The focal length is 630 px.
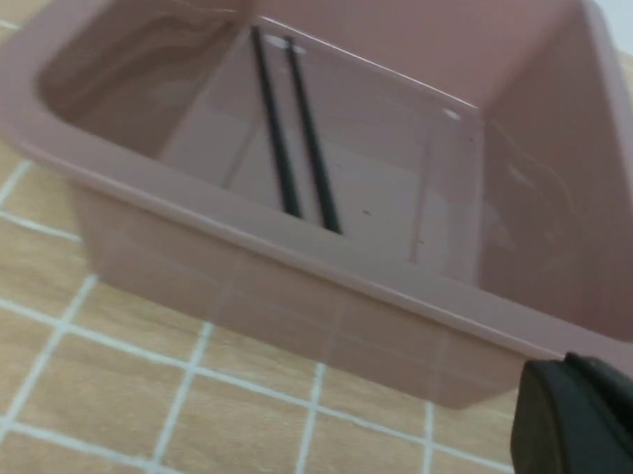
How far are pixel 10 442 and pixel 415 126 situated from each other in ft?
0.93

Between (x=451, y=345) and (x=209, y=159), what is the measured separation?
0.525 feet

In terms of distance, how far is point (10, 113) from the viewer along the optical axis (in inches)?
6.37

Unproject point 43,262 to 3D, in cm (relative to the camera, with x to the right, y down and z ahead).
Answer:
(-10.4, 1.0, 24.1)

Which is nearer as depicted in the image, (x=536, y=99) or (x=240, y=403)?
(x=240, y=403)

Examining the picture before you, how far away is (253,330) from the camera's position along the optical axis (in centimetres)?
24.1

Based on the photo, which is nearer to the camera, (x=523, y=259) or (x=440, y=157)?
(x=523, y=259)

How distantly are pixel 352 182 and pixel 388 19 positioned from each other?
128mm

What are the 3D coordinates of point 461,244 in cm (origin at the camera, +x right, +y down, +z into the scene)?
(7.6, 0.4, 33.1)

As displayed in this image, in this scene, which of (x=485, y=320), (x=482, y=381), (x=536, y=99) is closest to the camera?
(x=485, y=320)

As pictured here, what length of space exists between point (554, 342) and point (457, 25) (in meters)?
0.28

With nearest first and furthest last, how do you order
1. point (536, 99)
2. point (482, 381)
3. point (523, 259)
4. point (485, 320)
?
point (485, 320) < point (482, 381) < point (523, 259) < point (536, 99)

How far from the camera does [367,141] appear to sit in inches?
14.32

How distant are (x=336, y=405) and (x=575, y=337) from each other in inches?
3.97

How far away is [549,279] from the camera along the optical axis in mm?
263

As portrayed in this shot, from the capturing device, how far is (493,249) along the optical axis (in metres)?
0.32

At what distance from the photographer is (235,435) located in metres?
0.22

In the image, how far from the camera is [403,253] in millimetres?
311

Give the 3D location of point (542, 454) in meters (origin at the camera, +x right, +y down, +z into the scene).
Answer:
(0.035, 0.034, 0.098)

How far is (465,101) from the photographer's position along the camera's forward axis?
0.43 meters

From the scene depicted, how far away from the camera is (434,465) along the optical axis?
239 mm

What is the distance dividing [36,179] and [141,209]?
0.349 ft
